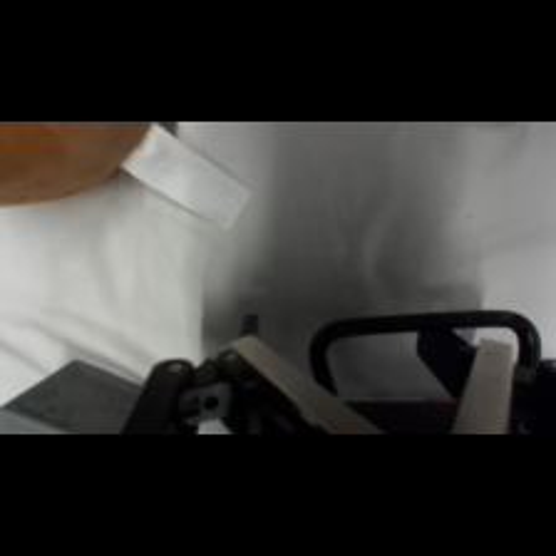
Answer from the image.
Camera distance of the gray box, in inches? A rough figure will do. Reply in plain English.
Roughly 6 inches from the viewpoint.

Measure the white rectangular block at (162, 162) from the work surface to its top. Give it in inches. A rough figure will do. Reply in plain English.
It's 1 inch tall.

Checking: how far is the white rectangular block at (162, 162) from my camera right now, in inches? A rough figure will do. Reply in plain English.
Approximately 6 inches.

